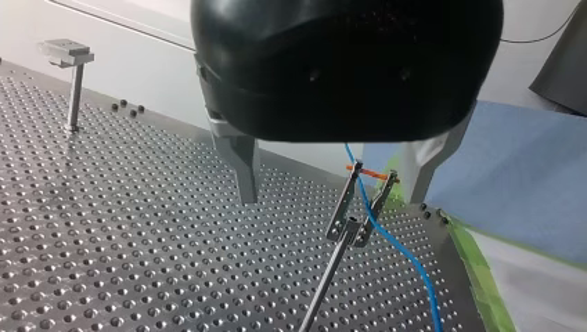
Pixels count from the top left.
pixel (494, 115) vs the thin metal clip-topped post at (348, 228), which is further away
pixel (494, 115)
I'd like to know how much farther pixel (553, 36) is than pixel (115, 112) from where the camera is.
53.1cm
Any idea how far pixel (118, 36) is from the thin metal clip-topped post at (348, 228)?
102.8cm
From the camera, how far is pixel (166, 43)?
109.9cm
